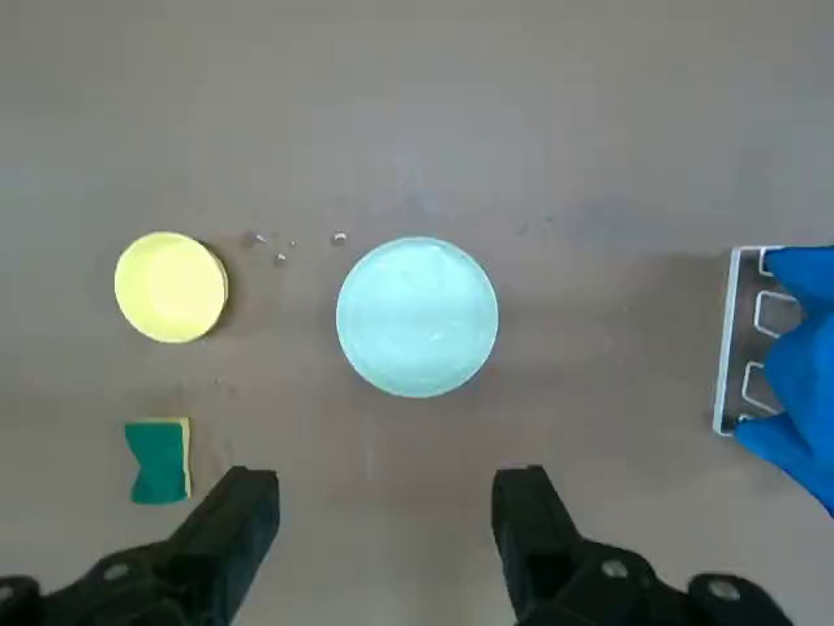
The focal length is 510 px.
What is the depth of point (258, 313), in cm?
59.1
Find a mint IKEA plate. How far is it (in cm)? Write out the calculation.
Pixel: (418, 303)
Edge pixels: (336, 317), (498, 317)
Apparent size = 498 - 336 = 162 px
Real size ~ 18.5 cm
Depth = focal length * real size / apparent size = 510 * 18.5 / 162 = 58.2 cm
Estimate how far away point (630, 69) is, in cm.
54.2
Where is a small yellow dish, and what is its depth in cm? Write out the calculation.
Pixel: (172, 283)
Edge pixels: (146, 334), (193, 240)
Apparent size = sqrt((193 - 146)**2 + (334 - 240)**2) = 105 px
Real size ~ 11.6 cm
Depth = focal length * real size / apparent size = 510 * 11.6 / 105 = 56.3 cm
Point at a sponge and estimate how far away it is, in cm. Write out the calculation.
Pixel: (158, 440)
Edge pixels: (138, 461), (188, 460)
Apparent size = sqrt((188 - 138)**2 + (461 - 460)**2) = 50 px
Real size ~ 6.3 cm
Depth = focal length * real size / apparent size = 510 * 6.3 / 50 = 64.3 cm
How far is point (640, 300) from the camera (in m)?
0.588
